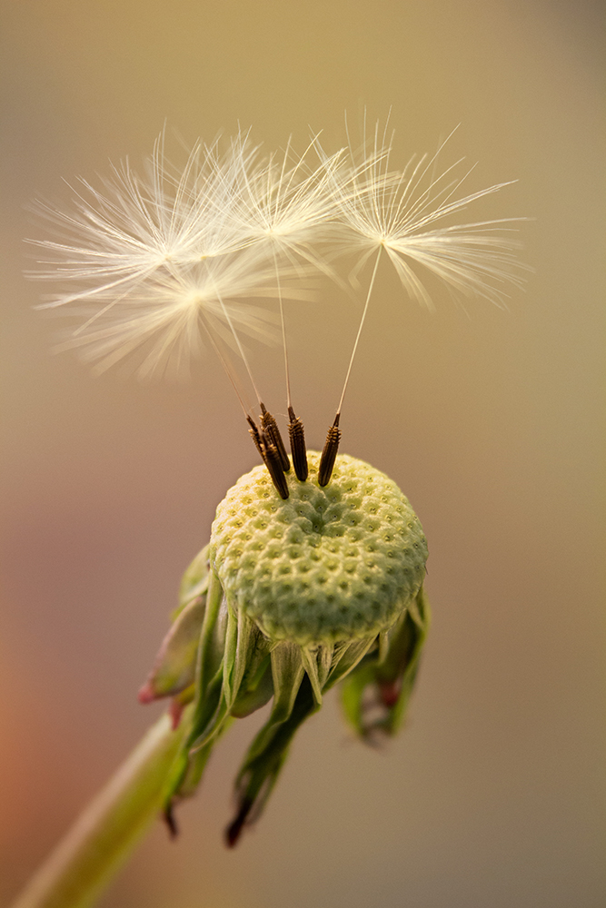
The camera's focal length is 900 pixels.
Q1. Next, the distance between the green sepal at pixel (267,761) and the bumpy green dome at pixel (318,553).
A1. 13 mm

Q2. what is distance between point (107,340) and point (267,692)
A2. 23 mm

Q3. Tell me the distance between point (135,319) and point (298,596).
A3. 22 mm

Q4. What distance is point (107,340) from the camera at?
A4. 53 mm

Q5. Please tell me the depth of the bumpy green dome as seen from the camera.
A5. 42 mm

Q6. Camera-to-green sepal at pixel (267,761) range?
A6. 48 mm

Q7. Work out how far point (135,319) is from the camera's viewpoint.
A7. 53 mm

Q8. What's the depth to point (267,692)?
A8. 45 mm

